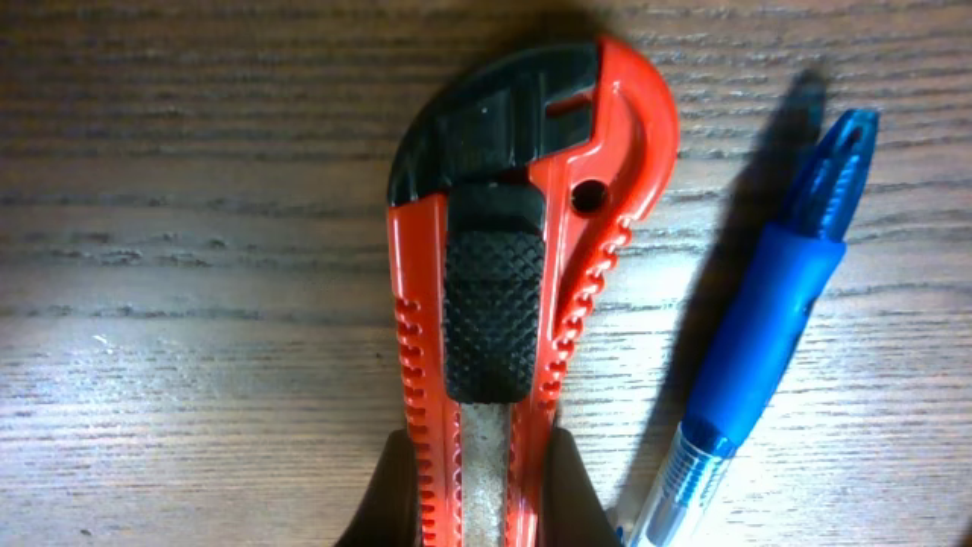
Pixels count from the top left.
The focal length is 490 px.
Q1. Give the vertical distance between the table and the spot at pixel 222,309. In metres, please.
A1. 0.000

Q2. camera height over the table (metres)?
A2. 0.072

